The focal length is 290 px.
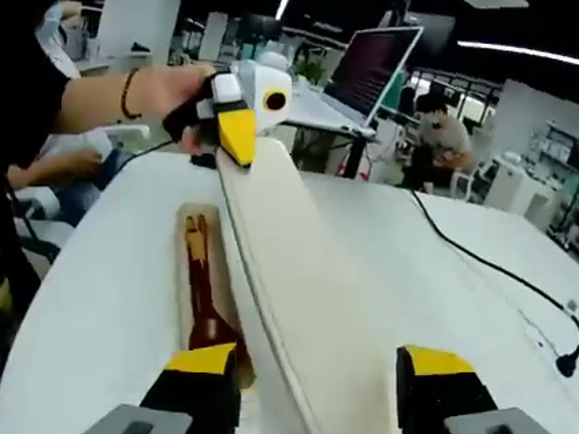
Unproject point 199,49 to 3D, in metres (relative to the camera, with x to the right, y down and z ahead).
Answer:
(-1.508, -2.638, 3.905)

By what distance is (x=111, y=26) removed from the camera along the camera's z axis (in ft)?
8.394

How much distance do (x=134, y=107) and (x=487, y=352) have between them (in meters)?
0.482

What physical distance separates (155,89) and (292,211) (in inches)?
8.60

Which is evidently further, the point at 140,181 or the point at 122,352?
the point at 140,181

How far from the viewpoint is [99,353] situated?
17.1 cm

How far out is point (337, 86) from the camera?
71.8 cm

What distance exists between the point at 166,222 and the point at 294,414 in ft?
0.874

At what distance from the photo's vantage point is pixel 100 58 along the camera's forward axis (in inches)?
104.14

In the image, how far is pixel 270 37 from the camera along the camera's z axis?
3364 millimetres

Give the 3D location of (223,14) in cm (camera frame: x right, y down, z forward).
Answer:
(-113.8, -319.4, 369.1)

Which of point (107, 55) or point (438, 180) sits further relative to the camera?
point (107, 55)

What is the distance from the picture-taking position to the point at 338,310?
0.389 feet

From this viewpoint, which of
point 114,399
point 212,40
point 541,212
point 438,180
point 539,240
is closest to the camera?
point 114,399

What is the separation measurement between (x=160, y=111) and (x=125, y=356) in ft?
0.752

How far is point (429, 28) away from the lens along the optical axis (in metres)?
1.347

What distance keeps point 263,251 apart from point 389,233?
36.1 cm

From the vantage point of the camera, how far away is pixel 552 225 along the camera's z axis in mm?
2569

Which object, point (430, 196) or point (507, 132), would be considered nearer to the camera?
point (430, 196)

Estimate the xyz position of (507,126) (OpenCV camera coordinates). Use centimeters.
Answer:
(383.9, -165.5, 390.6)

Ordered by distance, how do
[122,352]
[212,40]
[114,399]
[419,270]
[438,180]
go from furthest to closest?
[212,40] > [438,180] > [419,270] > [122,352] > [114,399]

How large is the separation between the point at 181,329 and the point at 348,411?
6.76 inches

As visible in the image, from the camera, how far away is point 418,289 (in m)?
0.331
